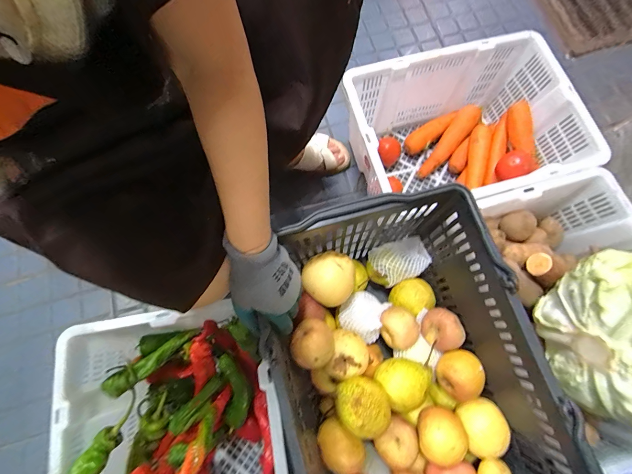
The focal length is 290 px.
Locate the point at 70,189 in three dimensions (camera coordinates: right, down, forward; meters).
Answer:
(-0.259, -0.050, 0.310)

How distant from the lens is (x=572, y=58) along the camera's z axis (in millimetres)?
742

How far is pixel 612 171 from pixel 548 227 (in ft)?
0.395

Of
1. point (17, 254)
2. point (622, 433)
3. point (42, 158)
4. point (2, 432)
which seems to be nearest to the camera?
point (42, 158)

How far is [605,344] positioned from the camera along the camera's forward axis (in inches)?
12.70

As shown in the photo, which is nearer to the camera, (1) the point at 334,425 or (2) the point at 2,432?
(1) the point at 334,425

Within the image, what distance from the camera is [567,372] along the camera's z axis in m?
0.367

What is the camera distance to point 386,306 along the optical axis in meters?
0.516

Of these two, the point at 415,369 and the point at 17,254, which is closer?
the point at 415,369

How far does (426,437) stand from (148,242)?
45.3 centimetres

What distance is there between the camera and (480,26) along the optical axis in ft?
2.517

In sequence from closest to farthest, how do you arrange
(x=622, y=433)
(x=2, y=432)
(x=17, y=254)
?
(x=622, y=433) → (x=2, y=432) → (x=17, y=254)

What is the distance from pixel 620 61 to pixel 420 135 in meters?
0.503

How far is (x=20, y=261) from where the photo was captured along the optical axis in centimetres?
61.6

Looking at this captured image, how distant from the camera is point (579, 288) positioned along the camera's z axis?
355 millimetres

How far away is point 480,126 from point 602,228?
285 mm

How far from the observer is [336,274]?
1.511ft

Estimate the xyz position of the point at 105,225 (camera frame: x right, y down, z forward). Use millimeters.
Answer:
(-234, -12, 326)

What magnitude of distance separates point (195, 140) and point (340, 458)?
0.467 m

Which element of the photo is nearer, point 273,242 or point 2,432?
point 273,242

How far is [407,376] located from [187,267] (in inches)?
13.75

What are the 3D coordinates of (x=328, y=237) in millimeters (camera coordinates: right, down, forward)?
(19, 0, 446)

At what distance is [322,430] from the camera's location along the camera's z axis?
43.6 centimetres
